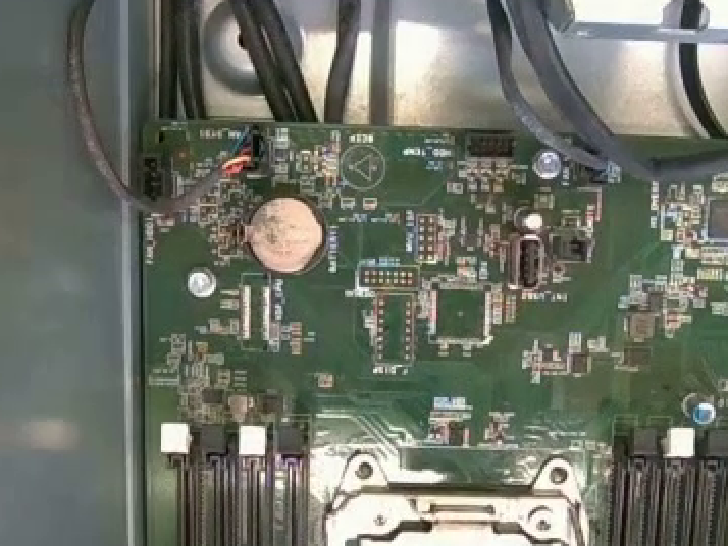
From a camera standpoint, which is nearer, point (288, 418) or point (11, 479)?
point (11, 479)

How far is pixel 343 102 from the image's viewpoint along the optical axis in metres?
0.236

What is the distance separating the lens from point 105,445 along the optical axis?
0.208 metres

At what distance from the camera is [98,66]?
200 mm

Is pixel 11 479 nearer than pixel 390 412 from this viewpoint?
Yes

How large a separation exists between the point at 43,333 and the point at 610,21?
127mm

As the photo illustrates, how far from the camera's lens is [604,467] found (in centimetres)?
22.6

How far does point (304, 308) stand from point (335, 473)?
48mm

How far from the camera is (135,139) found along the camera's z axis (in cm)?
22.3

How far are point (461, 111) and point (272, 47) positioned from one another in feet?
0.184

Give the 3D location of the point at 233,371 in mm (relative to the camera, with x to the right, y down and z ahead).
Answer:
(-36, 28, 229)

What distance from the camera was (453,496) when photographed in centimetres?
22.4

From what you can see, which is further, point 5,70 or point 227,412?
point 227,412

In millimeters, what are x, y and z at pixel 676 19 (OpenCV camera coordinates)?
(54, -44, 140)

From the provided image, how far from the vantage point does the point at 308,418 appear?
0.229 m

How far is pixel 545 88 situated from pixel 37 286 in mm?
112

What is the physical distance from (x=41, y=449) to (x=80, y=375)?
0.99 inches

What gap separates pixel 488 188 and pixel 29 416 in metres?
0.128

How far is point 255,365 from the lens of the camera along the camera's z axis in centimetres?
22.9

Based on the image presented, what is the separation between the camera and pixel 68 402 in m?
0.186

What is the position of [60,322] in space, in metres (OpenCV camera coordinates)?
(-0.066, 0.011, 0.181)
